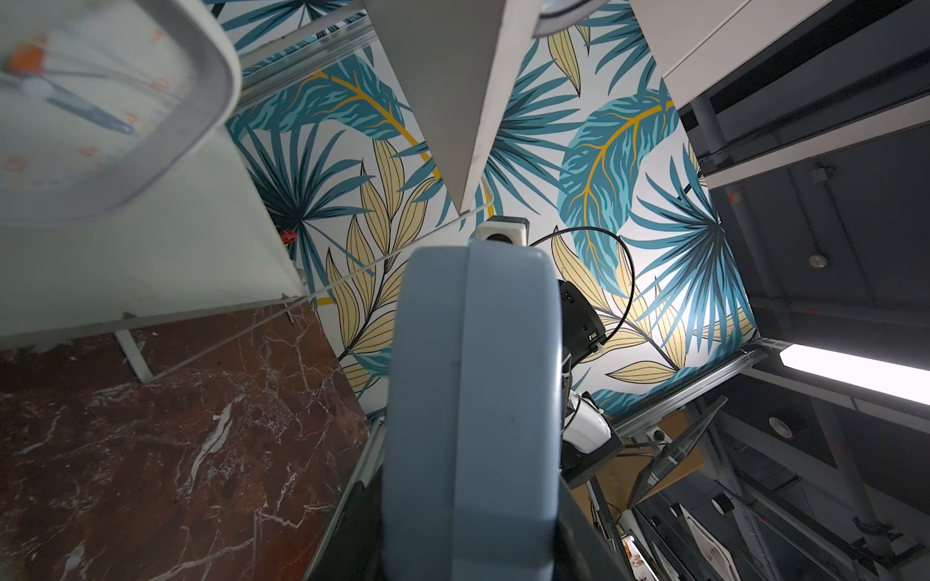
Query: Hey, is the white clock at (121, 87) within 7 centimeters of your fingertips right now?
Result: Nope.
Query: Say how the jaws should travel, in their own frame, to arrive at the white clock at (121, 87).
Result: 10.8 centimeters to the left; 9.5 centimeters up; 5.6 centimeters forward.
